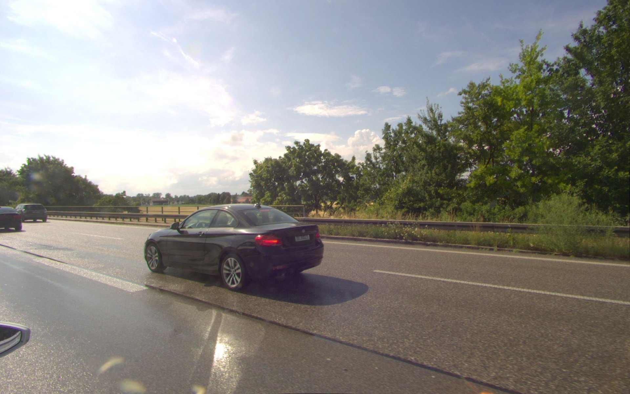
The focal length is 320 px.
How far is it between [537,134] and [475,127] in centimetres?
284

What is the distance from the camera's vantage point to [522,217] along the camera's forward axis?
504 inches

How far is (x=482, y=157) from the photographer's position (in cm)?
1483

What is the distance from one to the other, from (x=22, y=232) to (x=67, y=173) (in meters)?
43.0

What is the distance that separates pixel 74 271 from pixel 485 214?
46.7 ft

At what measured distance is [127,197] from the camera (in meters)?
53.0

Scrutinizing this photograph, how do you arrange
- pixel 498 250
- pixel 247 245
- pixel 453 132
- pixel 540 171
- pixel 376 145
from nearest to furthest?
pixel 247 245, pixel 498 250, pixel 540 171, pixel 453 132, pixel 376 145

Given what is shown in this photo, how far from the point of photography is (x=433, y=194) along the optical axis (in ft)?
52.2

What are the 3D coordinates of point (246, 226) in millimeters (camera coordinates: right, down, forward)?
(-1166, 383, 5472)

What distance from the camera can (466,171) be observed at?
1788 centimetres

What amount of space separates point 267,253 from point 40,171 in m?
61.8

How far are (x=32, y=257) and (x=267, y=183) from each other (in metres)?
17.2

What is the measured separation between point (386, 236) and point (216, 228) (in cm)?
825

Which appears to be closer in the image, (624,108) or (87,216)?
(624,108)

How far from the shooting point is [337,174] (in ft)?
89.5

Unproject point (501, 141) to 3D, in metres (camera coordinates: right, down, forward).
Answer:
(8.45, -2.69, 14.61)

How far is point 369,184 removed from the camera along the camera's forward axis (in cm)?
1996

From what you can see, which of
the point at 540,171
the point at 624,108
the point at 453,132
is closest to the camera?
the point at 624,108

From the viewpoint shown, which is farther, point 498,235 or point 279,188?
point 279,188

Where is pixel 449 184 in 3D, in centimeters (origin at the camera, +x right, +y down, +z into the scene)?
(679, -89, 1630)

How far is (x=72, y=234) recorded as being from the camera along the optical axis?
1553 cm

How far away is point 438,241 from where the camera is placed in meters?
11.4

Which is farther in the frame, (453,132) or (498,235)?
(453,132)
